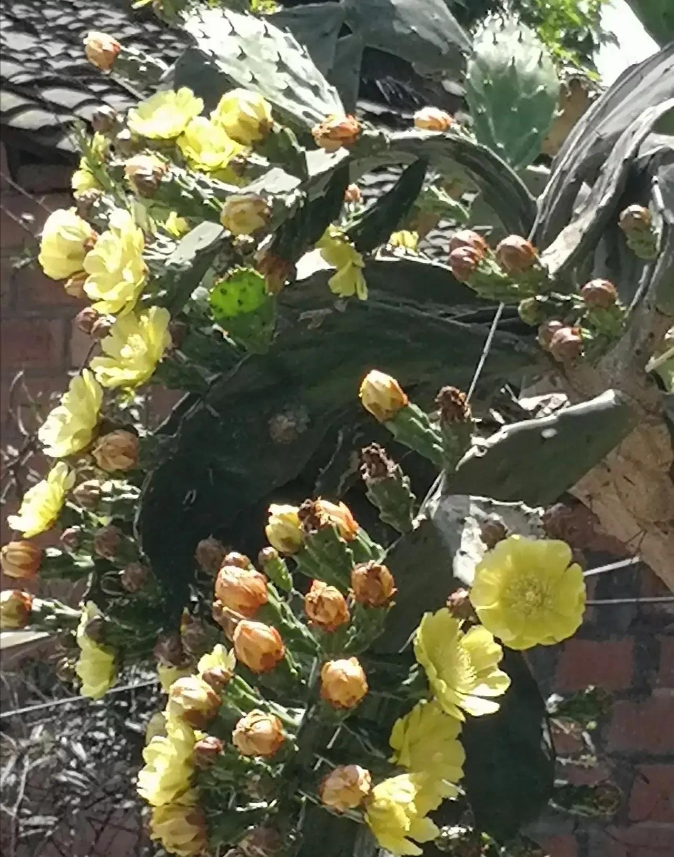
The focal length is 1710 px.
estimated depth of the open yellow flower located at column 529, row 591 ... 1.156 m.
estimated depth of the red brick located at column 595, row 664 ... 2.522 m.
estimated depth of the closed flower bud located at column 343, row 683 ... 1.101 m.
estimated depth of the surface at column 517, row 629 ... 1.154 m.
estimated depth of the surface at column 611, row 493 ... 1.450 m.
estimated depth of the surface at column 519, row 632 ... 1.155 m.
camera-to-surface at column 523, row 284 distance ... 1.264 m.
